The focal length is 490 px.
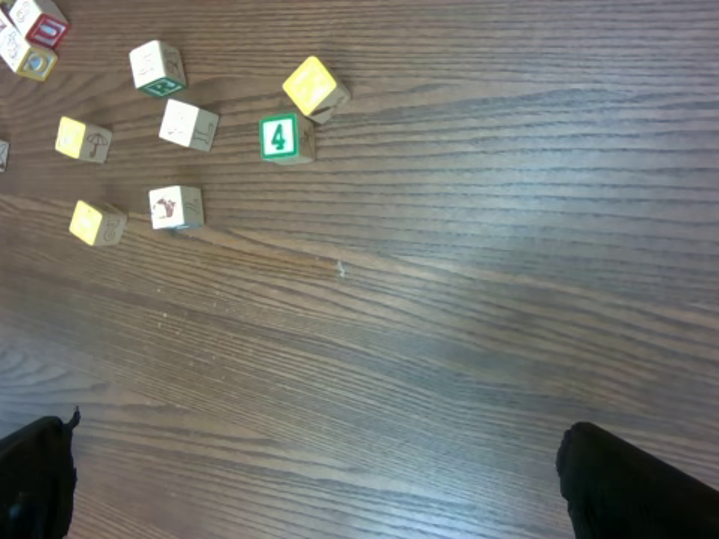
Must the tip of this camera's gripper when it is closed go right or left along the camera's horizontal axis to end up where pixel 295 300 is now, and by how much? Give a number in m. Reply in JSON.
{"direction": "left", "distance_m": 0.043}

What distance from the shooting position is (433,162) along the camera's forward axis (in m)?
0.334

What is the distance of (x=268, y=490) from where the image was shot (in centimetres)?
39.2

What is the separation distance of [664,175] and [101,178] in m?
0.435

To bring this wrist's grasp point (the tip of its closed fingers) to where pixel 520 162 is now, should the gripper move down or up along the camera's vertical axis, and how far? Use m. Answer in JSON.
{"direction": "up", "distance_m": 0.103}

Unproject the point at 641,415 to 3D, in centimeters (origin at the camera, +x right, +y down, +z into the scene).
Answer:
(17.0, 8.9, 30.4)

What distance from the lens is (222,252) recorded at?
15.39 inches

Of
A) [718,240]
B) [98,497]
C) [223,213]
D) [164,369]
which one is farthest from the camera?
[98,497]

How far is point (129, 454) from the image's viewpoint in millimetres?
437

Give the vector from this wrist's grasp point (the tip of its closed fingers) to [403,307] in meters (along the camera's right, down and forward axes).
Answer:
(0.037, -0.007, 0.252)

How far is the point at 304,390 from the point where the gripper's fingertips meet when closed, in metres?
0.290

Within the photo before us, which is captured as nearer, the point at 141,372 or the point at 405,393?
the point at 405,393

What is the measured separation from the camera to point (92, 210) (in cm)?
39.4

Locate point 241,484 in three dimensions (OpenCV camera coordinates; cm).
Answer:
(-9.9, 18.0, 40.0)

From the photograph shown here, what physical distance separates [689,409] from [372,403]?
195 mm

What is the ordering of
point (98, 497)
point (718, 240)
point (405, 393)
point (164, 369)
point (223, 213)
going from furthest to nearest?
point (98, 497) > point (164, 369) > point (223, 213) > point (405, 393) > point (718, 240)

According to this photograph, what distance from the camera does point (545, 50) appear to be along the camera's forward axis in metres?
0.307

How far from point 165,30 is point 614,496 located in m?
0.443

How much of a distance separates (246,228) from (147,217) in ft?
0.331

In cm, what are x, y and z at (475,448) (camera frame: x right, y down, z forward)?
(7.9, 12.2, 33.7)

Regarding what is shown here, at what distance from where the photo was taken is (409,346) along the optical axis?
1.140ft

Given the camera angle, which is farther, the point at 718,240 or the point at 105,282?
the point at 105,282

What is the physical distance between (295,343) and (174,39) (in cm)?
27.0

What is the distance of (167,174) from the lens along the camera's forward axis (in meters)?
0.403

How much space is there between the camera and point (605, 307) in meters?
0.307

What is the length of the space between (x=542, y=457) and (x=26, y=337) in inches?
19.14

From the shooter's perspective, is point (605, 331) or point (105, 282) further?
point (105, 282)
